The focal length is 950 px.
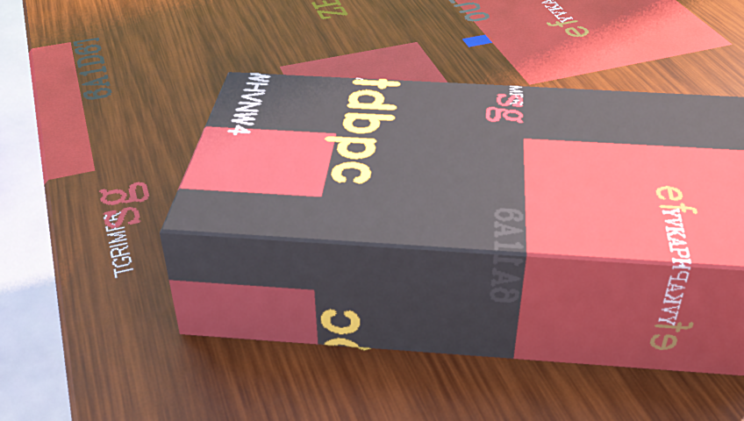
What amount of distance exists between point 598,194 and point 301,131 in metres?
0.095

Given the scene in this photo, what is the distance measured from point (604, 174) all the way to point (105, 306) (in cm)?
16.1

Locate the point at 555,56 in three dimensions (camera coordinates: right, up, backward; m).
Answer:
(0.082, 0.068, -0.420)

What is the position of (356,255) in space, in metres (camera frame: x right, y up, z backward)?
(-0.004, -0.013, -0.263)

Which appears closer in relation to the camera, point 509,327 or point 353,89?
point 509,327

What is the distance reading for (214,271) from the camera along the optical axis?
10.75 inches

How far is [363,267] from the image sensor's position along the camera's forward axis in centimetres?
26.6

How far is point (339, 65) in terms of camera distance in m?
0.416

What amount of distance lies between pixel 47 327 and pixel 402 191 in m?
1.008

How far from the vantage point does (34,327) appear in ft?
3.885

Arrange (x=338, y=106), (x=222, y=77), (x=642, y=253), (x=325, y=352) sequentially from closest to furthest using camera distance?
(x=642, y=253)
(x=325, y=352)
(x=338, y=106)
(x=222, y=77)

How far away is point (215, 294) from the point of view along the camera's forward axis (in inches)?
10.98

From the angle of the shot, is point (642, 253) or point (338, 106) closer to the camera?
point (642, 253)

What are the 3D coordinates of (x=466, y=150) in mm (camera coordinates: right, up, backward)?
(29, 19, -293)

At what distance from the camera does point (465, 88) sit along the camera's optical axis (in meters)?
0.321

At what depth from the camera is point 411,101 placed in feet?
1.034

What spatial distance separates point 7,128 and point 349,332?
4.532 feet

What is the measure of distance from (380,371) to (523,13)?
233 mm

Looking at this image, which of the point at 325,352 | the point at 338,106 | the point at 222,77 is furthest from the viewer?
the point at 222,77

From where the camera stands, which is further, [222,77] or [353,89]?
[222,77]

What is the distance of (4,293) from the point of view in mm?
1232

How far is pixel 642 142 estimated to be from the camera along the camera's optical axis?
11.64 inches

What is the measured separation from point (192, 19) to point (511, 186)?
0.229m
